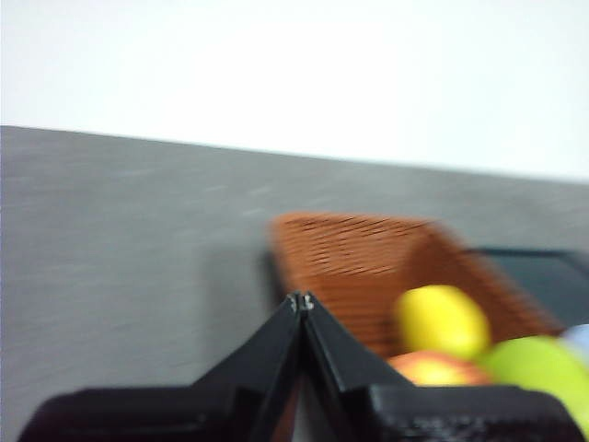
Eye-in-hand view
In the direction the gripper is pointing, how far off is the lemon at (441, 319) in centimetres?
14.4 centimetres.
Could you tell me how far to the left or right the lemon at (441, 319) is from the fingers in centimetres?
10.1 centimetres right.
